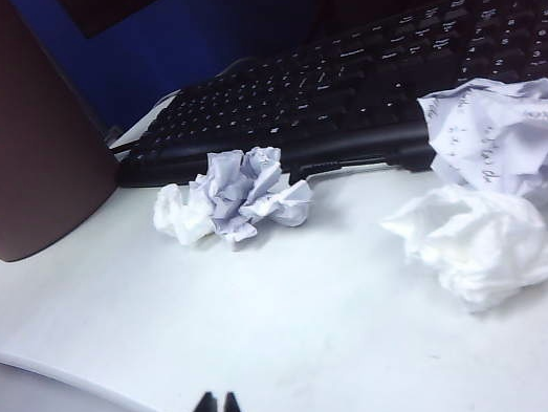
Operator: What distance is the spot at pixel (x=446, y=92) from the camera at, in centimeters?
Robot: 21.4 cm
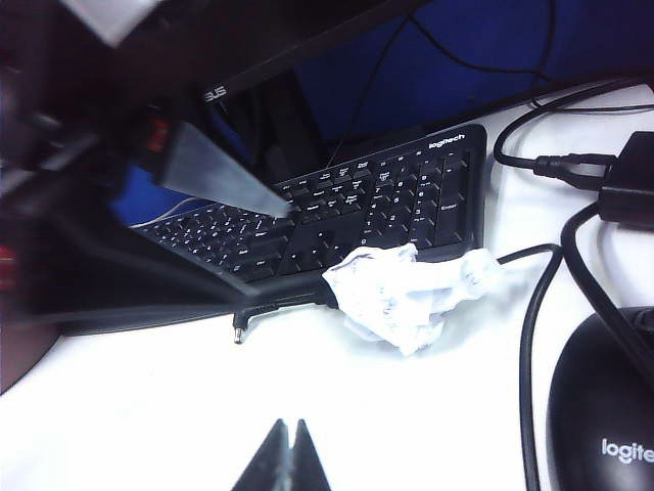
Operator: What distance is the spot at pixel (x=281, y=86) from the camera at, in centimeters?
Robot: 40.8 cm
